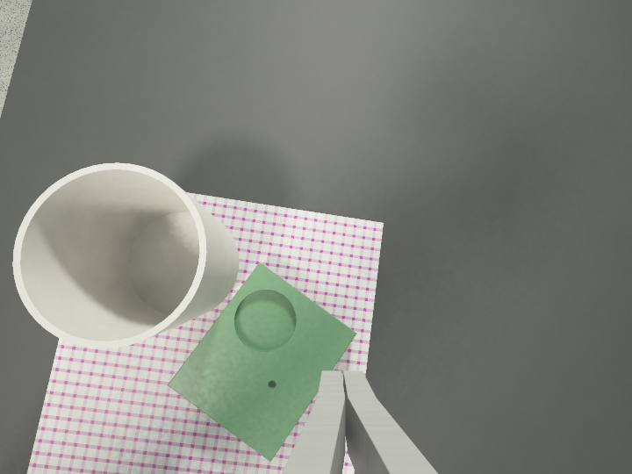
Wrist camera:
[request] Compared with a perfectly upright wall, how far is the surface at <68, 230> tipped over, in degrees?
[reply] 0°.
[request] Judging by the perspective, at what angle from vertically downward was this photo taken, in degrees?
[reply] 8°.
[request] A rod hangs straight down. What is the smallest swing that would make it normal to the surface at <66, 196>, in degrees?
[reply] 90°.
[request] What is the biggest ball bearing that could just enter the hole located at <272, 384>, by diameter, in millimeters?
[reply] 6 mm.
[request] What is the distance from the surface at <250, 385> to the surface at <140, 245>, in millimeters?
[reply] 136 mm.
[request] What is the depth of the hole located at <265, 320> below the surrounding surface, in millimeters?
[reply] 7 mm.
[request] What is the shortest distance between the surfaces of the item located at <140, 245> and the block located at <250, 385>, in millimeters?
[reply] 6 mm.
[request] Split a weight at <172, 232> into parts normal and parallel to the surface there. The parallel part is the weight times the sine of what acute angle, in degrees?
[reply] 0°.
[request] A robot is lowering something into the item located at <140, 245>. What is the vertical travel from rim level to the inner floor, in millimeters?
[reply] 103 mm.
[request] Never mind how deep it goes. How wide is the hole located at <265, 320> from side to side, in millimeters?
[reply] 45 mm.
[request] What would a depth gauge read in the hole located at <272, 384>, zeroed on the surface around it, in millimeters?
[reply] 4 mm.
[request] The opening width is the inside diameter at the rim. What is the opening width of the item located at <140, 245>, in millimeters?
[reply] 82 mm.
